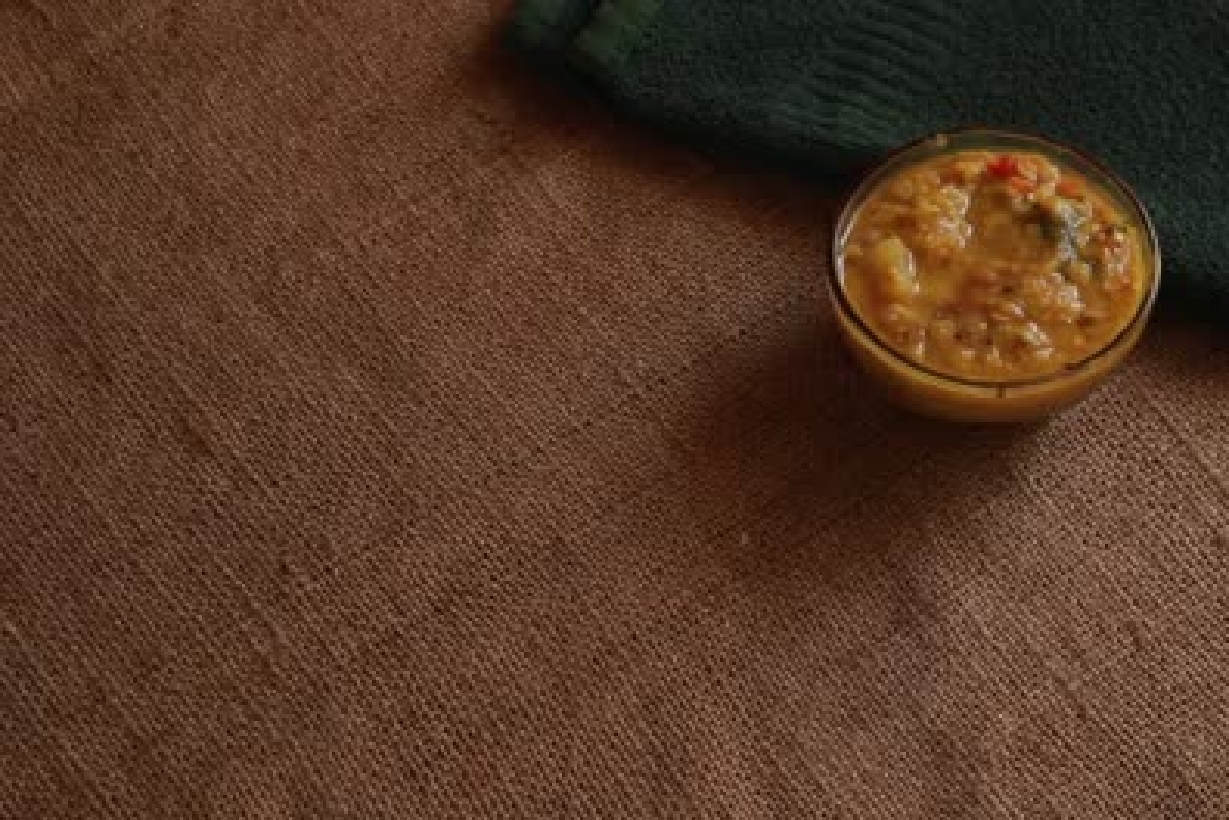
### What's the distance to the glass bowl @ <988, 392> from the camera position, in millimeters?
899mm

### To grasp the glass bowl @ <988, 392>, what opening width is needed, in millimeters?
102mm

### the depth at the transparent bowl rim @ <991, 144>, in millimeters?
953mm

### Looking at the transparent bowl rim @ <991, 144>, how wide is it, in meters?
0.11m

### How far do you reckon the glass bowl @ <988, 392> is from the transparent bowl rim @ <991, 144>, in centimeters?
10cm

